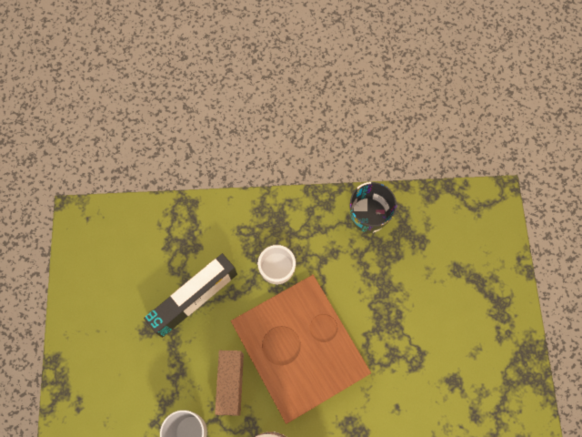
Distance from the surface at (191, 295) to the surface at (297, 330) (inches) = 5.3
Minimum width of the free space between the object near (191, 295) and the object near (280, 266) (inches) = 1.1
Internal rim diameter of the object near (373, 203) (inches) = 2.1
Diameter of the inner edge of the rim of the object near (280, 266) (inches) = 1.6
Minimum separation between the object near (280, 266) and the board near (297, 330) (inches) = 0.4
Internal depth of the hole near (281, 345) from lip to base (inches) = 0.2
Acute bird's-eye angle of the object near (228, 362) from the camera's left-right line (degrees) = 88
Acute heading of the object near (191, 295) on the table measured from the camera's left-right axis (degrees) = 41
